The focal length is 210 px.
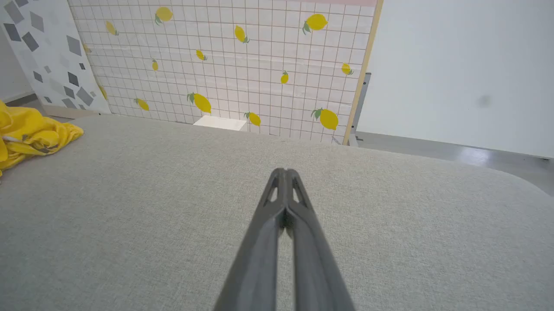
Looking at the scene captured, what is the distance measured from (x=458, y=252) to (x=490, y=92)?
1019 millimetres

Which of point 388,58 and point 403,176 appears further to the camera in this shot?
point 388,58

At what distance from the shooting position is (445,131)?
100.8cm

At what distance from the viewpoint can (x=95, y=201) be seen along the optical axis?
0.278 meters

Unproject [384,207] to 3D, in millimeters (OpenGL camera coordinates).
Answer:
(148, -74, -291)

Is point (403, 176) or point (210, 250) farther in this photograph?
point (403, 176)

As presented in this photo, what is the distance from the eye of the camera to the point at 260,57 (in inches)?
33.22

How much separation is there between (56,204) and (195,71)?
791mm

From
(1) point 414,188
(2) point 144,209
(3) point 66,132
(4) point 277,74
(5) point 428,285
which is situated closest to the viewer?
(5) point 428,285

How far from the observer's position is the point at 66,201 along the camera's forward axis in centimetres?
27.5

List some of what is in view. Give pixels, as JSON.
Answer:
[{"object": "garment", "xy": [30, 134]}]

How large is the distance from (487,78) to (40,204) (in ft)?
4.524

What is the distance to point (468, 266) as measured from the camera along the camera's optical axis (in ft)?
0.736

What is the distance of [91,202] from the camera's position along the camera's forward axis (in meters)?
0.277

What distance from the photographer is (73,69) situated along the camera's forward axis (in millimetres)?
1045

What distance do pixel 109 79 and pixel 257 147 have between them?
3.554ft

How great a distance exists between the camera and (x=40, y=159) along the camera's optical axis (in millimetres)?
355

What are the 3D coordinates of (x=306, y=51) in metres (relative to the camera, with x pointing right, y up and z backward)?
(0.110, 0.388, -0.800)
